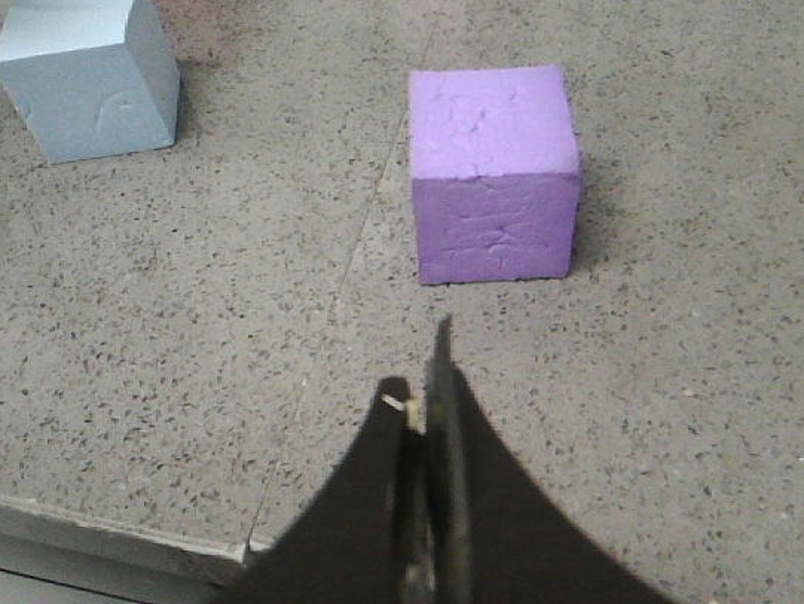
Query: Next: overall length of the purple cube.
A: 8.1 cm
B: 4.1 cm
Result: A: 8.1 cm
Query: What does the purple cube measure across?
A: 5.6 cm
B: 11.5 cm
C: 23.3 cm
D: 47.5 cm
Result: A: 5.6 cm
